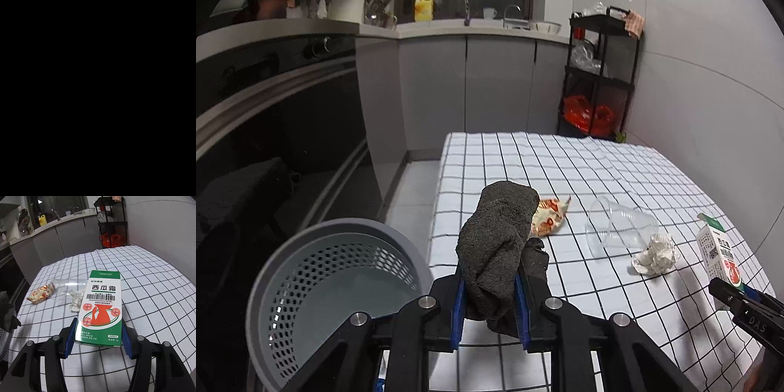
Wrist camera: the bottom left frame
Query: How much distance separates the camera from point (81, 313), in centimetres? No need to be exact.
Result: 11 centimetres
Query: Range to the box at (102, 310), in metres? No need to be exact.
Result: 0.11 metres
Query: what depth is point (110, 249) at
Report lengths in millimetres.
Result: 536 millimetres
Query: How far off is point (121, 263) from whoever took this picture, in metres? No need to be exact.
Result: 0.37 metres
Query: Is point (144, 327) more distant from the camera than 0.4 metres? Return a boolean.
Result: False
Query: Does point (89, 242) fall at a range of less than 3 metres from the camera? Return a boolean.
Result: True
